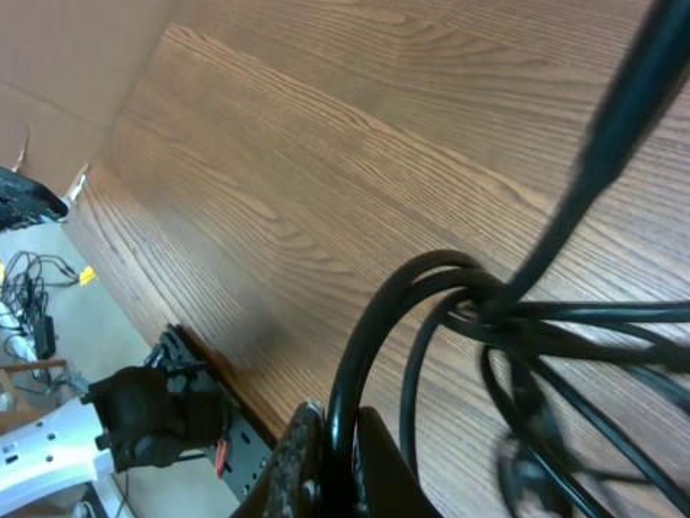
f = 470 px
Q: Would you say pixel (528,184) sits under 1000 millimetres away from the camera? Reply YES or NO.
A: YES
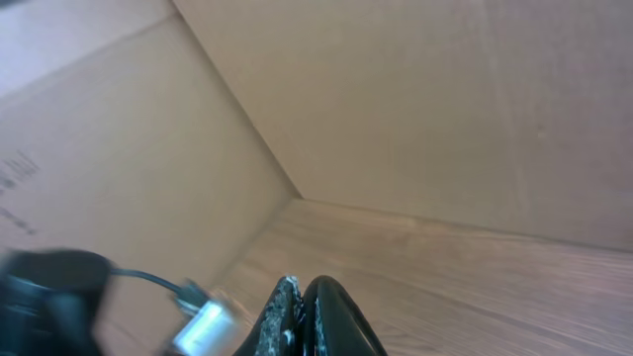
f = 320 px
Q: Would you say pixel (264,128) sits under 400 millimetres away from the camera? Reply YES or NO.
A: NO
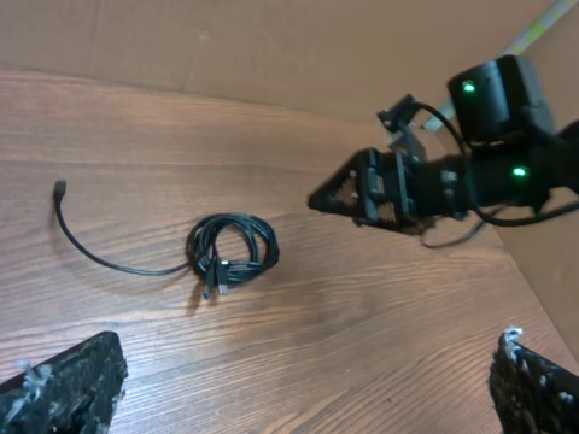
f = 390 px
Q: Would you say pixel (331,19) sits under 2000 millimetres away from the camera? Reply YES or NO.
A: YES
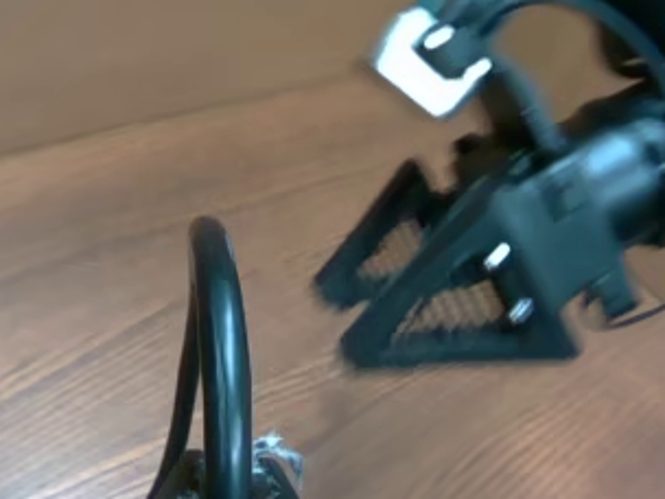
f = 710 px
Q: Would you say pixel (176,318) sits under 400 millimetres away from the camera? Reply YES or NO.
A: NO
